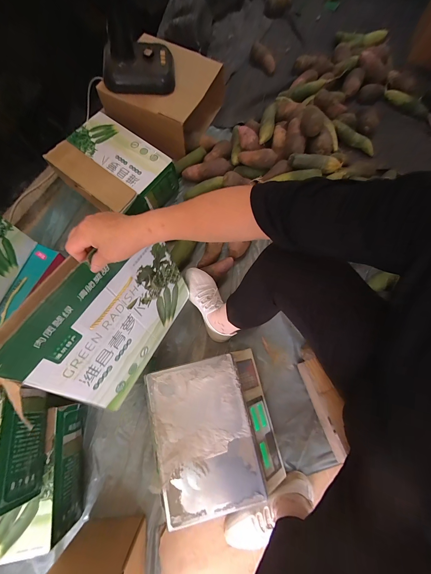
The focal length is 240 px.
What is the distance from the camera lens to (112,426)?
68.4cm

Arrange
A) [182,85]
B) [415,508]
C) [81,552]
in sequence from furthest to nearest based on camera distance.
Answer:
[182,85], [81,552], [415,508]

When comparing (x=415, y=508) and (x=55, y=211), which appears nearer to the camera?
(x=415, y=508)

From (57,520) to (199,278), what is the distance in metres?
0.64

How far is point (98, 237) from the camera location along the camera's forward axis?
12.94 inches

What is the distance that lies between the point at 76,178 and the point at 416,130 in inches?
56.78

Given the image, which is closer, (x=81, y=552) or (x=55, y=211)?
(x=81, y=552)

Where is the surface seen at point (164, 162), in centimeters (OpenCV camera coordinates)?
(-17.0, -41.5, 81.4)

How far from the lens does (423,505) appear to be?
1.226ft

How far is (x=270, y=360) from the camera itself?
2.473ft

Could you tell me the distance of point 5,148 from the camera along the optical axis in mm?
856

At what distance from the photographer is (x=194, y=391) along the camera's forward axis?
61.9 centimetres

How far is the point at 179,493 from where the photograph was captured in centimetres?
56.0

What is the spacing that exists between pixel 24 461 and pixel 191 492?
0.35 meters

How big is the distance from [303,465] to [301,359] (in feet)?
0.92

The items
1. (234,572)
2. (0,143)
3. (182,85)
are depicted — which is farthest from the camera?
(182,85)

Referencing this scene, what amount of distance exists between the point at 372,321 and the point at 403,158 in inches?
40.65

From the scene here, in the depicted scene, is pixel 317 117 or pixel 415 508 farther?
pixel 317 117

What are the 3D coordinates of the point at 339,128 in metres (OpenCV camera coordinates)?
(0.511, -0.650, 1.003)

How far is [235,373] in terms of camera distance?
63.5cm

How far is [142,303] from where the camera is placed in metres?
0.54

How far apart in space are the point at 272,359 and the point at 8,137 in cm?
115.2

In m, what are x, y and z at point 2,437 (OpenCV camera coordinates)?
(-0.384, 0.271, 0.440)
